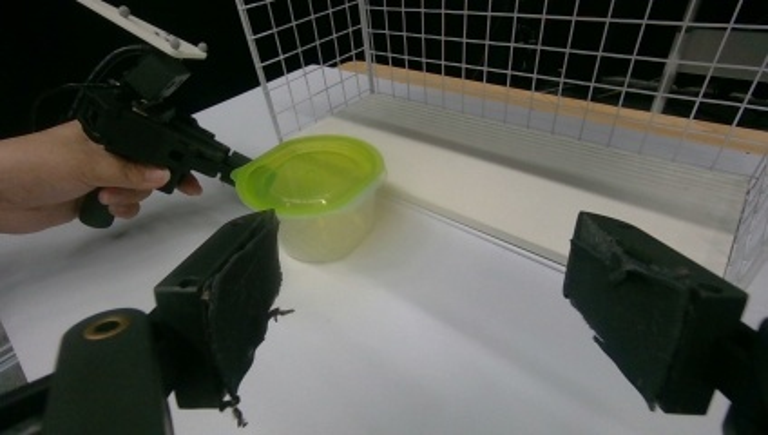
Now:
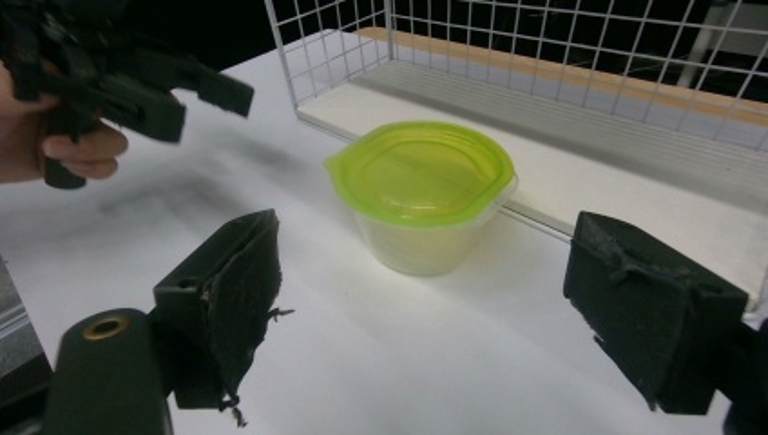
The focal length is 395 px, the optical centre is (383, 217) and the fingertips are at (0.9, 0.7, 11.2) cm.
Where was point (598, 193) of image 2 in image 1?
[566, 214]
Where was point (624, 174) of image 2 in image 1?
[590, 196]
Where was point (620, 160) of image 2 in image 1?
[587, 183]
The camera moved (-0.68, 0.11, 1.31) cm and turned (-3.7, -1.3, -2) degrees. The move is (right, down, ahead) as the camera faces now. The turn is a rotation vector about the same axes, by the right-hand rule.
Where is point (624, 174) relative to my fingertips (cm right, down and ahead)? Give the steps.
In image 1: (590, 196)
Lens distortion: small
With the camera's turn undone = (590, 196) rotated by (3.7, 1.3, 2) degrees = (604, 177)
Parallax in x = 604 − 624 = -20 px
Pixels from centre = 604 − 383 = 221 px
Depth = (focal length × move right − pixels from centre × move ahead) / parallax = (395 × (-0.68) − 221 × 1.31) / (-20) = (-268.6 − 289.51) / (-20) = -558.11 / (-20) = 27.9 cm
Right of the camera ≈ 17.2 cm
Down from the camera ≈ -3.0 cm
Offset = (right, down, depth) − fingertips = (17.2, -3.0, 27.9) − (0.9, 0.7, 11.2) = (16.3, -3.7, 16.7) cm
Would the fingertips close on that exact spot? no
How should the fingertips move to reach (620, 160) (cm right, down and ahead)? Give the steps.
In image 1: (587, 183)
Lens distortion: small
With the camera's turn undone = (587, 183) rotated by (3.7, 1.3, 2) degrees = (602, 164)
Parallax in x = 602 − 620 = -18 px
Pixels from centre = 602 − 383 = 219 px
Depth = (focal length × move right − pixels from centre × move ahead) / parallax = (395 × (-0.68) − 219 × 1.31) / (-18) = (-268.6 − 286.89) / (-18) = -555.49 / (-18) = 30.9 cm
Right of the camera ≈ 18.7 cm
Down from the camera ≈ -4.5 cm
Offset = (right, down, depth) − fingertips = (18.7, -4.5, 30.9) − (0.9, 0.7, 11.2) = (17.8, -5.2, 19.7) cm
Would the fingertips close on that exact spot? no
